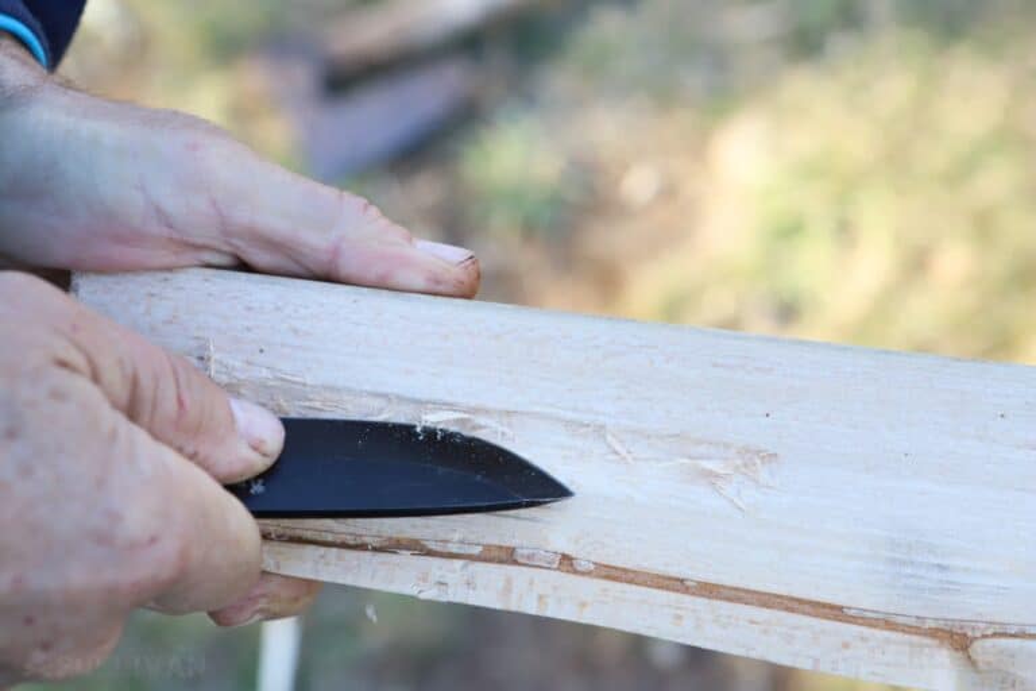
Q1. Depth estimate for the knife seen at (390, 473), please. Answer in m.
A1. 0.337 m

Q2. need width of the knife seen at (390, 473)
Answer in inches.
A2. 0.8 in

